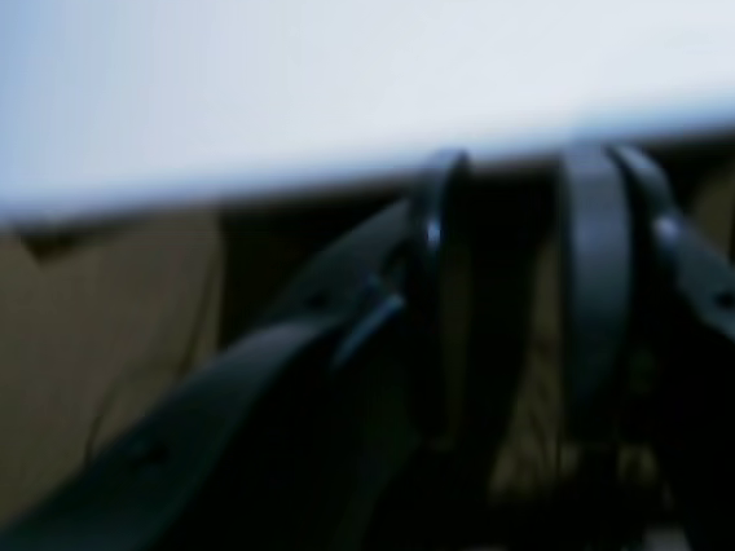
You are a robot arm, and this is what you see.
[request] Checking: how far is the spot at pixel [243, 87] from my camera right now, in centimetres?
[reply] Roughly 18.1 centimetres.
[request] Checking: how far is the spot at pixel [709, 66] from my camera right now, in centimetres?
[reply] Roughly 13.3 centimetres.
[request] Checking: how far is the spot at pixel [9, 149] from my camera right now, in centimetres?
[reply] Roughly 21.0 centimetres.
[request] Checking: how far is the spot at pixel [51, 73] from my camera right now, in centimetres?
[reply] Roughly 21.1 centimetres.
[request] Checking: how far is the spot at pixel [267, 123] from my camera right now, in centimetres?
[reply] Roughly 17.4 centimetres.
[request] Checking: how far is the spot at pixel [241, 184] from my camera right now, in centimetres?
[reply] Roughly 17.3 centimetres.
